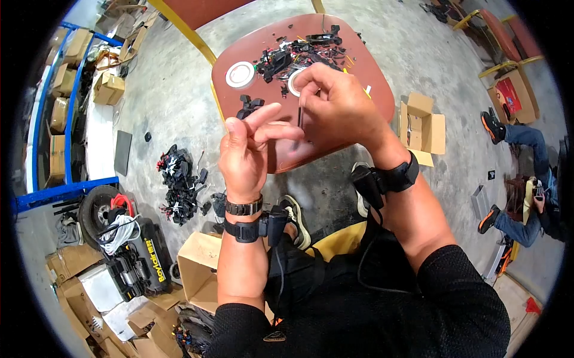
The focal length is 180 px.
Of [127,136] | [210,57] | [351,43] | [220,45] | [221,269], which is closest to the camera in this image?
[221,269]

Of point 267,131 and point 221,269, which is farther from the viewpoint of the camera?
point 221,269

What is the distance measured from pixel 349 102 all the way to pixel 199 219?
97.0 centimetres

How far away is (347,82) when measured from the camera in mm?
186

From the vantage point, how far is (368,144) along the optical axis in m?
0.215

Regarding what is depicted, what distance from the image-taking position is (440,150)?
611mm

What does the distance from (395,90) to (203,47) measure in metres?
0.862

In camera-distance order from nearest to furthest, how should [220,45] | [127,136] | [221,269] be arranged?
[221,269] < [220,45] < [127,136]

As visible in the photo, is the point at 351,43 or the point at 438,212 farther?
the point at 351,43

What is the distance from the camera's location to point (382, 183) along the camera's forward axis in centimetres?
23.8

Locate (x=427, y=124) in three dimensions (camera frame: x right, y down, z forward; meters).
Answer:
(0.650, -0.275, 0.673)

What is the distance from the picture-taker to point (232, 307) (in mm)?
247

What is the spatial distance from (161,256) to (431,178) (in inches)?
65.82

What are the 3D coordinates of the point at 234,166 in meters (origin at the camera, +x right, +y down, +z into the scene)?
(-0.069, -0.018, 0.214)

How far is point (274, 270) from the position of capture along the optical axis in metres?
0.365

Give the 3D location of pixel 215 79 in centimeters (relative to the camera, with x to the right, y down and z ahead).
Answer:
(-19.5, -26.4, 38.7)

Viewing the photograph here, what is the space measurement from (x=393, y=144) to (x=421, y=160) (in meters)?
0.628

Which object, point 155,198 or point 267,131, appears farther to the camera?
point 155,198

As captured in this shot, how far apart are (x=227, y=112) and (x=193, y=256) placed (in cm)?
58.7

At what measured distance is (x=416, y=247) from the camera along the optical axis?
233 millimetres

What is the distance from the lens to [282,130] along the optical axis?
227 mm

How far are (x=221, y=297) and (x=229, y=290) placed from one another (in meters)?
0.029

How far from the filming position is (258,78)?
1.194ft
